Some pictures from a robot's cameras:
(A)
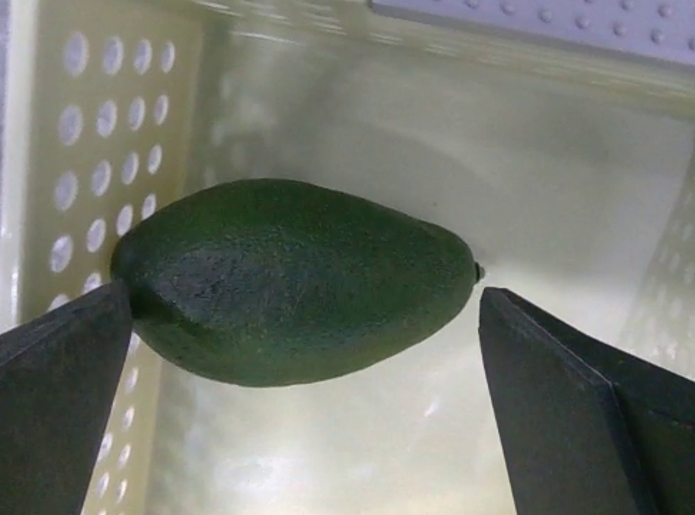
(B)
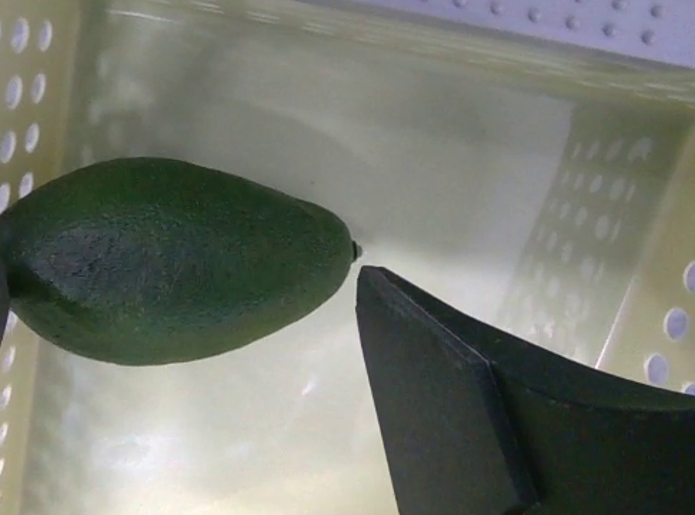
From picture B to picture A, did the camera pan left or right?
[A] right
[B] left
B

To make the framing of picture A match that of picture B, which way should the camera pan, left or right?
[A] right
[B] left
A

